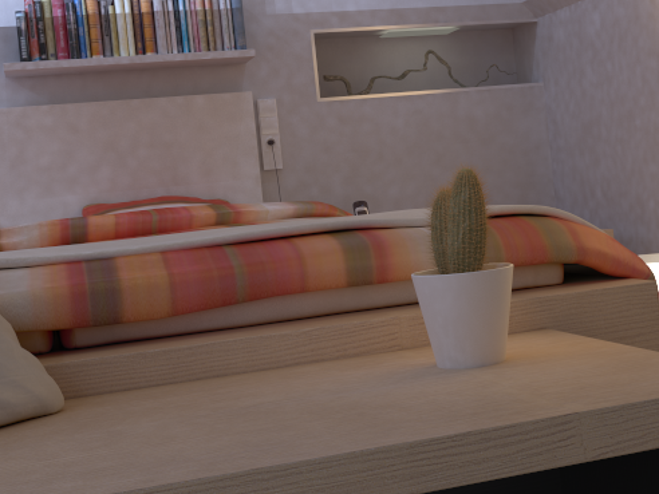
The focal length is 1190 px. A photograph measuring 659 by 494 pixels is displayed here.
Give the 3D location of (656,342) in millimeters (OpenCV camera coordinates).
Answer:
(552, 162, 1969)

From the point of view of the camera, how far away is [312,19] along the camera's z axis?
4914mm

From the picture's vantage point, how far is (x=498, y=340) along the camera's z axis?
1618 mm

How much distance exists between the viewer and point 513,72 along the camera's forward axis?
5440 millimetres

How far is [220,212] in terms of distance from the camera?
12.2 ft

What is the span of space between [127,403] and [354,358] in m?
0.36

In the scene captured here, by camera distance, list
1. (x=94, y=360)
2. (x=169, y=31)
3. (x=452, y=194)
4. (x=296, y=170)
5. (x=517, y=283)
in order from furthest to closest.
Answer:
(x=296, y=170) → (x=169, y=31) → (x=517, y=283) → (x=94, y=360) → (x=452, y=194)

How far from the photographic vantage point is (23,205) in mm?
4571

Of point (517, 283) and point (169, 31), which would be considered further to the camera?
point (169, 31)

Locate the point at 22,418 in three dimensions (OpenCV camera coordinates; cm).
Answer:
(-39, 22, 159)

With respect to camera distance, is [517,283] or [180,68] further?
[180,68]

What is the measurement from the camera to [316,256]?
194cm

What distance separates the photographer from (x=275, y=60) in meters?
4.88

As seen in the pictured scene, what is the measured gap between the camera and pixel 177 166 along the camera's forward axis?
4699mm

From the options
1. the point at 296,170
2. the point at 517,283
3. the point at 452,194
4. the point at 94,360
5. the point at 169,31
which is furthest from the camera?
the point at 296,170

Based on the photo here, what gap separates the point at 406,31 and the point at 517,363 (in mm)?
3651

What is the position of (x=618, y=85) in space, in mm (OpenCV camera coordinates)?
(1112, -625, 4482)

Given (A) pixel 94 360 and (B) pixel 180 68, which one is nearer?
(A) pixel 94 360

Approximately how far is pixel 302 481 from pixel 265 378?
1.87 feet

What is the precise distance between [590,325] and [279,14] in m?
3.20

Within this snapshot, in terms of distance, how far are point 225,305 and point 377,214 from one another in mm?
622

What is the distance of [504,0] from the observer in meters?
5.11

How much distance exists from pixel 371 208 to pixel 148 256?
3.06 meters
